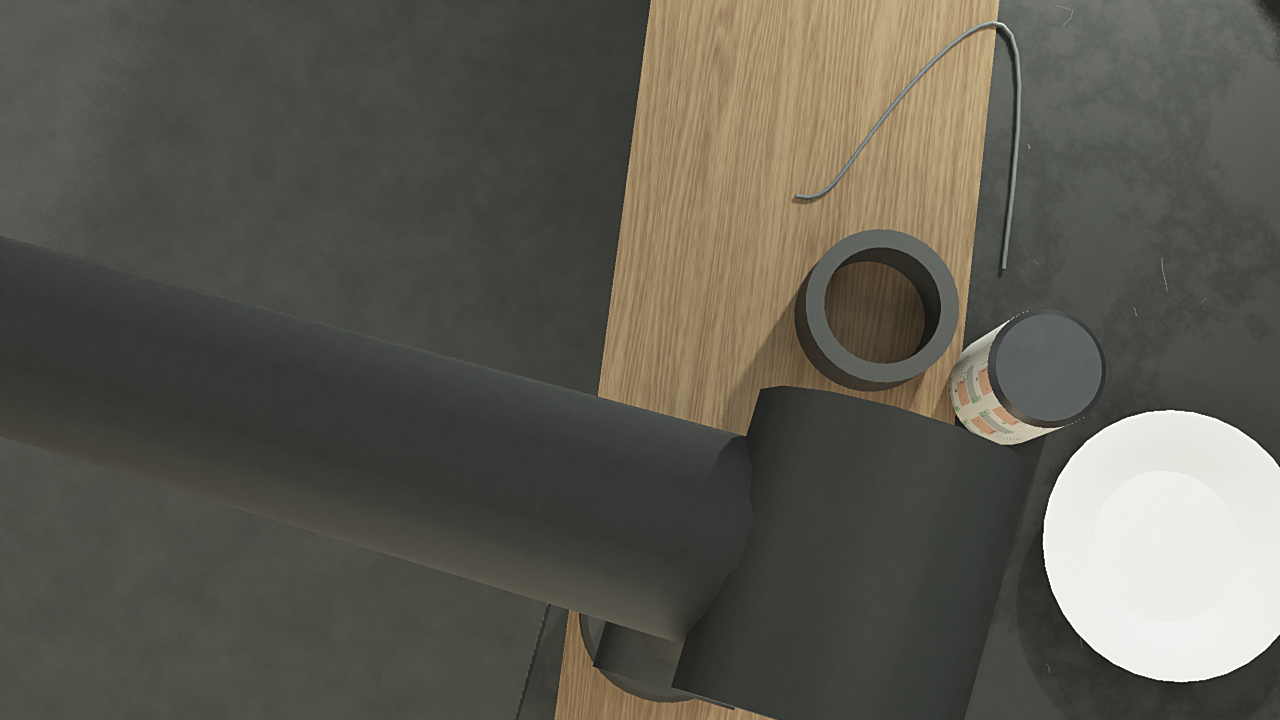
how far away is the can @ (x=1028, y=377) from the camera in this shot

1.19 m

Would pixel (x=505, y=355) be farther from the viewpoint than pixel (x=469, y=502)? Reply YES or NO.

YES

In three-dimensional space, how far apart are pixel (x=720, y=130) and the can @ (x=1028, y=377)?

0.27 m

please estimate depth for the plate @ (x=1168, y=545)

1.29 m

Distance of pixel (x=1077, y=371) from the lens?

1.20 m

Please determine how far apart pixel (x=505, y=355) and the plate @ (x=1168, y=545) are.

0.96 m

